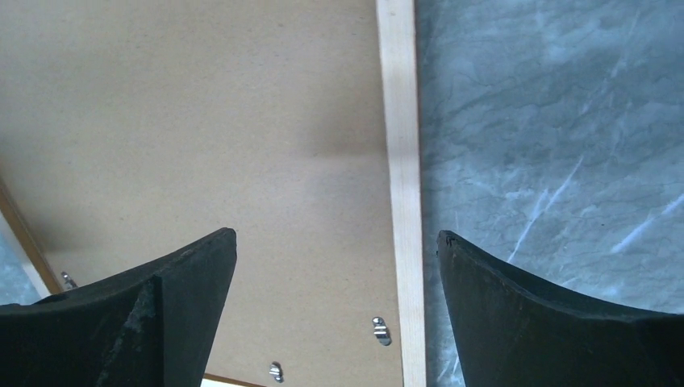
Measured sideways from the fingers, the position of the small metal clip @ (277, 371) is 6 centimeters to the left.
The z-distance from the camera to the small metal clip @ (277, 371) is 30 centimeters.
